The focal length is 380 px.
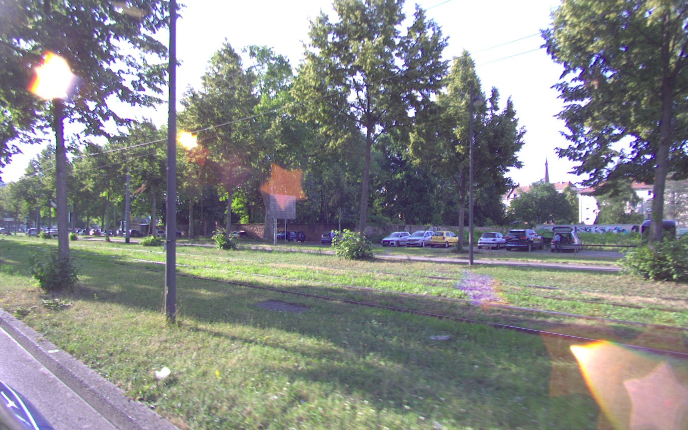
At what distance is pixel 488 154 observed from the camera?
22.2 m

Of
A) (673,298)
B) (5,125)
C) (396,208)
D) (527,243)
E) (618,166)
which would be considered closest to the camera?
(673,298)

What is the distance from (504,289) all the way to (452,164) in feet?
54.1

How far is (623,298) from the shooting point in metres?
7.96

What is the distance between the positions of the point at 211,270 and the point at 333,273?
4.11 meters

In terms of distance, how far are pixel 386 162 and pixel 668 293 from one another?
65.9m

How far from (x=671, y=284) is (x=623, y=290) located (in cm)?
169

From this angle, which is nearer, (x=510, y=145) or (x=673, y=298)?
(x=673, y=298)

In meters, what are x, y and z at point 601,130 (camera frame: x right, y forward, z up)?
(12.45, 19.10, 3.98)

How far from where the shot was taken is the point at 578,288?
9375 mm

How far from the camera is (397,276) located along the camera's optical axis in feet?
38.4

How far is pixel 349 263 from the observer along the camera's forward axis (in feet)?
49.4

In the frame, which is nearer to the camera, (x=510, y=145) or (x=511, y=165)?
(x=510, y=145)

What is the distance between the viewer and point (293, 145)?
33554mm

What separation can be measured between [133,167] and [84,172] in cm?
984

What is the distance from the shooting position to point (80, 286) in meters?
8.14

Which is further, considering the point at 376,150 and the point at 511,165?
the point at 511,165

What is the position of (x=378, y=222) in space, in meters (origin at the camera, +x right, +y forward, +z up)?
(4.72, 52.40, -0.95)

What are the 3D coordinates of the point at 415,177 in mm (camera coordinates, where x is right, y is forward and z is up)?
(12343, 67414, 6360)

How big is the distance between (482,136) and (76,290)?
21.0m

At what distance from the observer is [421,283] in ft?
33.0

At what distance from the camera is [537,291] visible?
8.93m

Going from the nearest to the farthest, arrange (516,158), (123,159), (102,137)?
(102,137), (516,158), (123,159)
